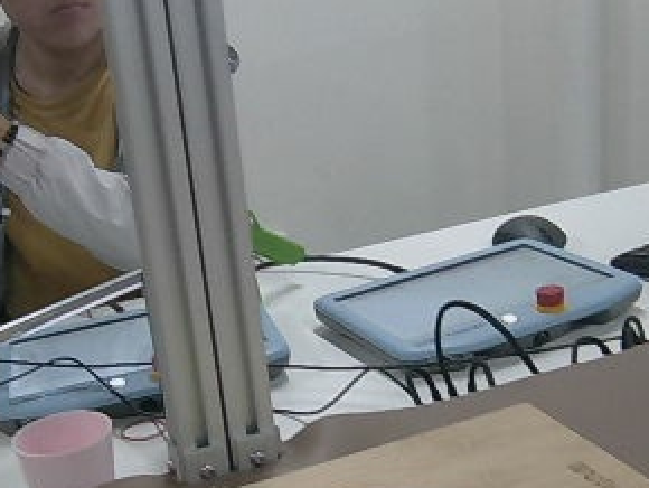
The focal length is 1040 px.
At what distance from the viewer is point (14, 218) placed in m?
1.49

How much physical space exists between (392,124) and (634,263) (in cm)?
166.8

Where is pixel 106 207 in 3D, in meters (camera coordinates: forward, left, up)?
(1.264, 0.264, 0.044)

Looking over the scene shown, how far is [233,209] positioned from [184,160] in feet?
0.13

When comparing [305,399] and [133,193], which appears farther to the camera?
[305,399]

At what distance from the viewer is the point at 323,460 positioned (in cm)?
63.3

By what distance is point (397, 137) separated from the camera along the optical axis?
2845 mm

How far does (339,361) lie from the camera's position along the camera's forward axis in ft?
3.50

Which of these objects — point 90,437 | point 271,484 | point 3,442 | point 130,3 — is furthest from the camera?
point 3,442

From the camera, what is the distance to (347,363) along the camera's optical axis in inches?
41.69

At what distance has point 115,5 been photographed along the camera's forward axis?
0.55m

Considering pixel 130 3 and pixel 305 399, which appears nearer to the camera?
pixel 130 3

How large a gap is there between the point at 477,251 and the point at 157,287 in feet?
2.66

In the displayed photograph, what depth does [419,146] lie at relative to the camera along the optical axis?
2872mm

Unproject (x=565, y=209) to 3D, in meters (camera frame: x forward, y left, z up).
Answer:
(1.504, -0.341, 0.048)

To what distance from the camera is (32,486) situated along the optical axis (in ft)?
2.52

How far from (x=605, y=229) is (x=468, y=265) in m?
0.26

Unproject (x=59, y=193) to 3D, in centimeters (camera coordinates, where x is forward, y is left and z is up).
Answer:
(124.3, 31.5, 5.9)

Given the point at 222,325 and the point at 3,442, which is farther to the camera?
the point at 3,442

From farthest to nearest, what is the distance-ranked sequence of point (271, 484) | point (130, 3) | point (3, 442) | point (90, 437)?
point (3, 442) → point (90, 437) → point (271, 484) → point (130, 3)

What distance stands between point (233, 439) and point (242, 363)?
1.92 inches

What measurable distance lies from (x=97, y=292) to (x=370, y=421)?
1.491 ft

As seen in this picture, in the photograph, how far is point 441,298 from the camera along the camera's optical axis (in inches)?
44.74
